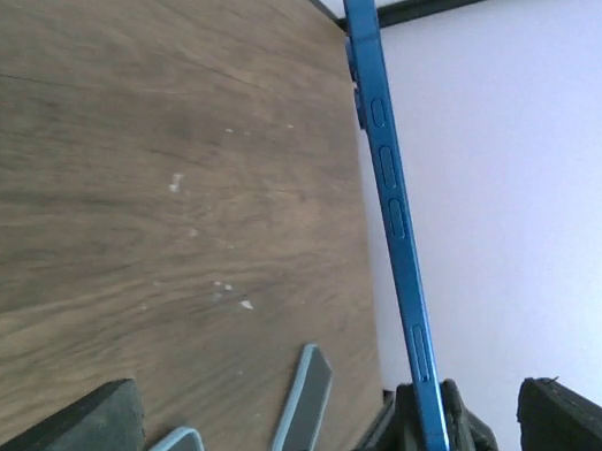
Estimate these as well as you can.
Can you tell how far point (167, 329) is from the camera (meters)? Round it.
0.37 m

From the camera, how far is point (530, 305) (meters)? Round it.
0.77 m

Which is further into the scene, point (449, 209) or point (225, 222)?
point (449, 209)

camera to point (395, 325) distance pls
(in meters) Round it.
0.88 m

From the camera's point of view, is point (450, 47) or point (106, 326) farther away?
point (450, 47)

